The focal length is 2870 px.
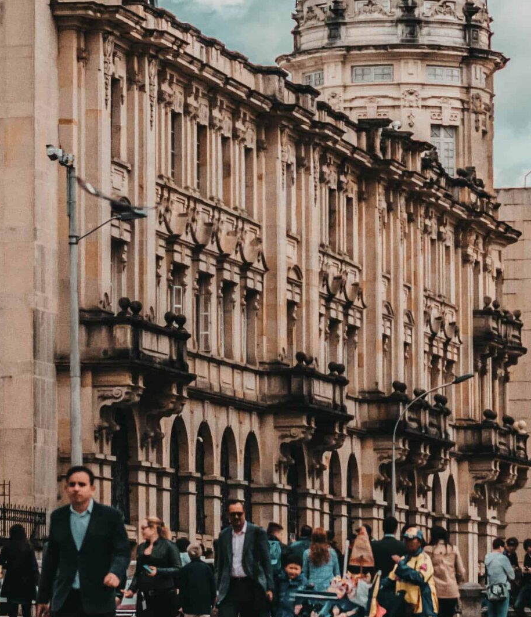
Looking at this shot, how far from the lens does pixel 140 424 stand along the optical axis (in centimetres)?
7675

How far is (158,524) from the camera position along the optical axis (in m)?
33.1

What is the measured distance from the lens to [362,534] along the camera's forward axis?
37.2 metres

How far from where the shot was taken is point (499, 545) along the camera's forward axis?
4764cm

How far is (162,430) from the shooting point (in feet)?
259

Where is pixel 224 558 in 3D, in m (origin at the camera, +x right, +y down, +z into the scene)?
(-0.42, 2.53, 29.27)

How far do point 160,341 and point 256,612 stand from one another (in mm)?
46731

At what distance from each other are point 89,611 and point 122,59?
59402 mm

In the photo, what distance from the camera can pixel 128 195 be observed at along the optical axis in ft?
257

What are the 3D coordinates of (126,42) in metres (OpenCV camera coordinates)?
(-3.82, -7.29, 78.55)

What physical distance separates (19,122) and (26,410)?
7464mm

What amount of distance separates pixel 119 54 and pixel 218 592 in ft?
163

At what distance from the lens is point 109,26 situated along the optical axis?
76.1 meters

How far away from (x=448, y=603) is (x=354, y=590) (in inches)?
49.9

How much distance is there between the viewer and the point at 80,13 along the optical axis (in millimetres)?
74866

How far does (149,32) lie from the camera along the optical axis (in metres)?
78.9

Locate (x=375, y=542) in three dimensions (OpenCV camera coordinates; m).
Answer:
(1.33, 2.83, 34.98)

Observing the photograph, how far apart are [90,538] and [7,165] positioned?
5379 cm
